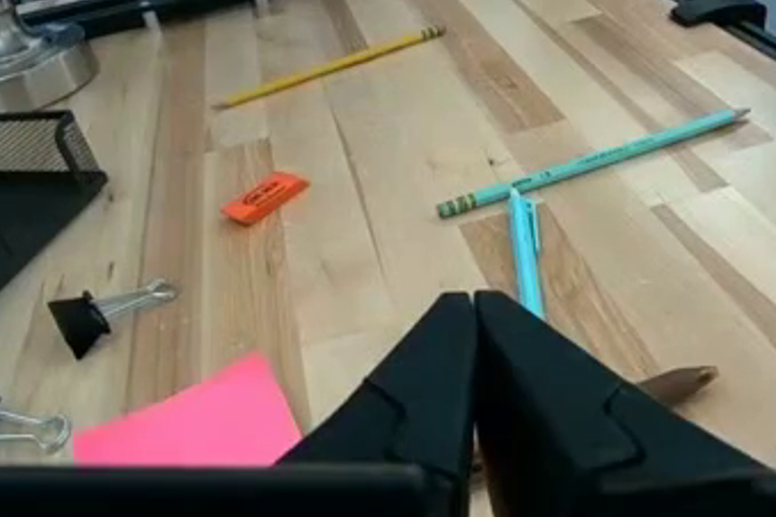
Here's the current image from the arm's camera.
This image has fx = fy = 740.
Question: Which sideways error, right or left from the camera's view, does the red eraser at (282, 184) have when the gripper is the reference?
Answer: left

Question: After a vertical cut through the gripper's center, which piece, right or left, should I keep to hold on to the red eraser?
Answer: left

